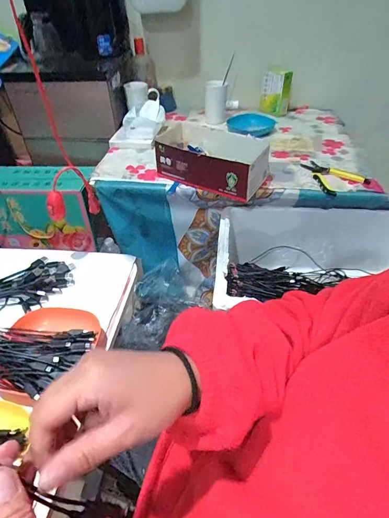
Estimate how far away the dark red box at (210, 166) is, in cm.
80.8
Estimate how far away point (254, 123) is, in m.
1.05
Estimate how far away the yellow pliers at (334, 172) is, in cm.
83.2
